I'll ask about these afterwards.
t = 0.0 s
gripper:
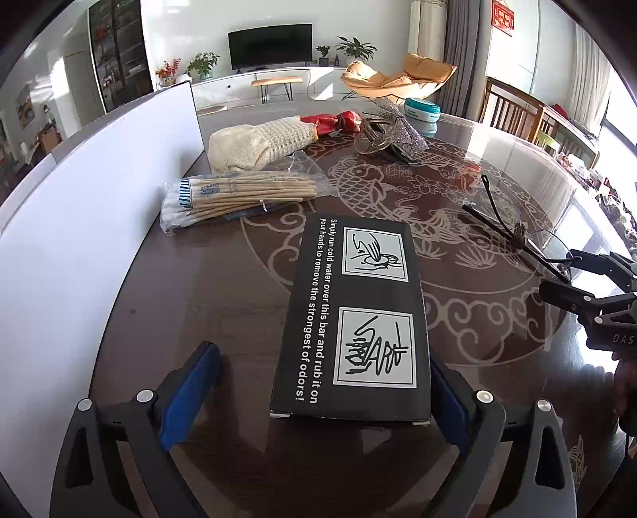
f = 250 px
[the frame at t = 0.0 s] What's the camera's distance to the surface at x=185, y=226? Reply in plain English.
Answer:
The camera sees the surface at x=185, y=226 at a depth of 17.3cm.
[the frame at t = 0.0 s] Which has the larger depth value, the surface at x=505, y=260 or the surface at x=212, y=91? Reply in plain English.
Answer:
Ranking the surface at x=505, y=260 and the surface at x=212, y=91 by depth, the farther comes out as the surface at x=212, y=91.
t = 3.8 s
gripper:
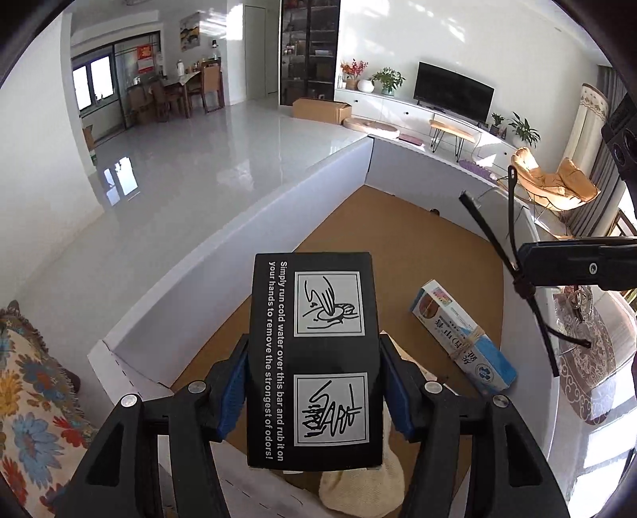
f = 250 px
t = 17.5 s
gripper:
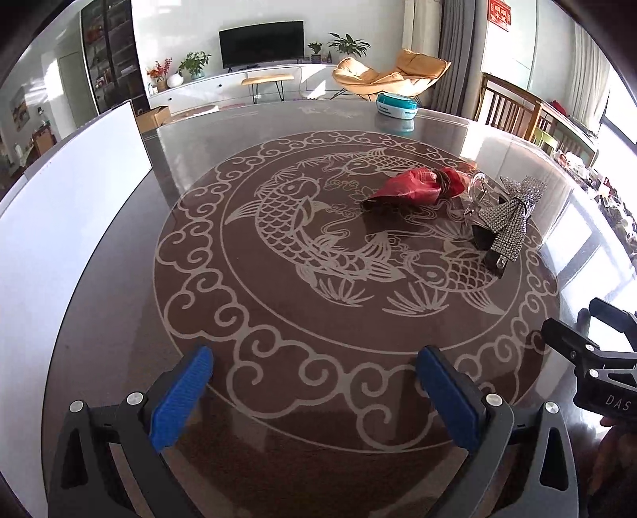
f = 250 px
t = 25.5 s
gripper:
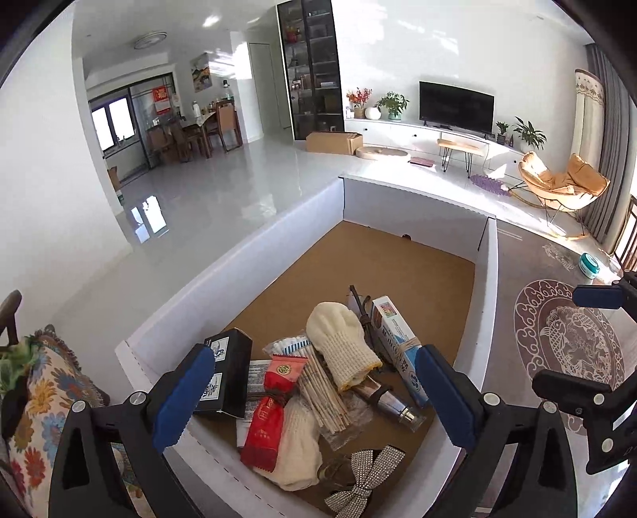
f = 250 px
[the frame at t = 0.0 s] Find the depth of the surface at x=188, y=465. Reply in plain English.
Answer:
From where the picture was taken, the surface at x=188, y=465 is about 8.2cm away.
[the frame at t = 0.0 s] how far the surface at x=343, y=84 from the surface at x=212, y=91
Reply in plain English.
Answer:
The distance of the surface at x=343, y=84 from the surface at x=212, y=91 is about 141.8cm.
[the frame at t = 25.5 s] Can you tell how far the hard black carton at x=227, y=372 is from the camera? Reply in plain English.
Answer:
The estimated depth of the hard black carton at x=227, y=372 from the camera is 25.8cm.
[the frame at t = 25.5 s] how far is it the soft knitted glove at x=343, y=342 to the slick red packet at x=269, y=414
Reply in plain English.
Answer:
Going straight from the soft knitted glove at x=343, y=342 to the slick red packet at x=269, y=414 covers 11.9cm.
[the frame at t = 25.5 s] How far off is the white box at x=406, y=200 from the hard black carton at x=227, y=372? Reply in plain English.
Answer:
Between the hard black carton at x=227, y=372 and the white box at x=406, y=200, the distance is 40.5cm.
